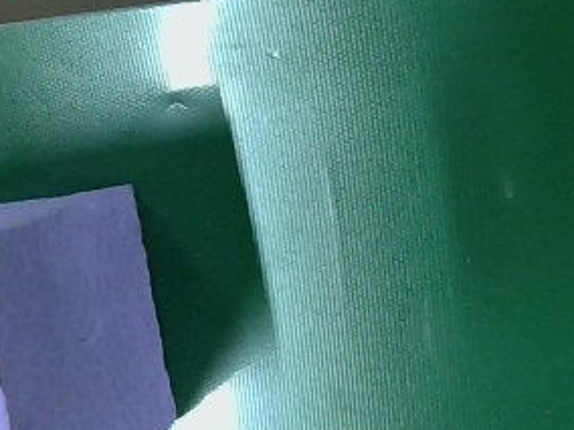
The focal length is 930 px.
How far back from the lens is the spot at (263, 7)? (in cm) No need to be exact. 20 cm
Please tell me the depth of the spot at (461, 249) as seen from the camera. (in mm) 202 mm
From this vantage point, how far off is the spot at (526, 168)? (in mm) 194 mm
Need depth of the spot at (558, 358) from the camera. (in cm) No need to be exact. 20 cm
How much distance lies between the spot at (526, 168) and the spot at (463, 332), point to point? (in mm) 39 mm
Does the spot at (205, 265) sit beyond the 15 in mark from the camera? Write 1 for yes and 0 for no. 0
